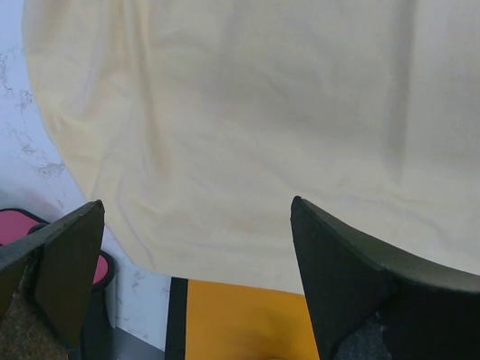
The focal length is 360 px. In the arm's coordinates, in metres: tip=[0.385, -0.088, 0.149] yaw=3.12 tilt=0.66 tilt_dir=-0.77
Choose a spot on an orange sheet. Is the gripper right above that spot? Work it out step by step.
Orange sheet: pixel (240, 325)
Where the gripper would land: (290, 117)
Offset right in the picture ≈ -0.026 m
Offset up in the picture ≈ -0.225 m
Picture right, in the arm's axes = (cos(yaw), sin(yaw)) = (cos(3.12), sin(3.12)) = (-1.000, 0.022)
Picture up, in the arm's axes = (-sin(yaw), cos(yaw)) = (-0.022, -1.000)
Move = offset right × picture right + offset up × picture up = -0.026 × (-1.000, 0.022) + (-0.225) × (-0.022, -1.000) = (0.031, 0.224) m
New position = tip + move = (0.385, -0.088) + (0.031, 0.224) = (0.416, 0.136) m
Distance to move = √(0.031² + 0.224²) = 0.226 m
Lined up (within 0.02 m)? 0.226 ≥ 0.02, so no
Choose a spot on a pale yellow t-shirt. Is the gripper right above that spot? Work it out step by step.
Pale yellow t-shirt: pixel (216, 82)
Where the gripper would land: (290, 117)
Offset right in the picture ≈ -0.058 m
Offset up in the picture ≈ 0.020 m
Picture right, in the arm's axes = (cos(yaw), sin(yaw)) = (cos(3.12), sin(3.12)) = (-1.000, 0.022)
Picture up, in the arm's axes = (-sin(yaw), cos(yaw)) = (-0.022, -1.000)
Move = offset right × picture right + offset up × picture up = -0.058 × (-1.000, 0.022) + 0.020 × (-0.022, -1.000) = (0.058, -0.021) m
New position = tip + move = (0.385, -0.088) + (0.058, -0.021) = (0.443, -0.109) m
Distance to move = √(0.058² + (-0.021)²) = 0.062 m
Lined up (within 0.02 m)? 0.062 ≥ 0.02, so no
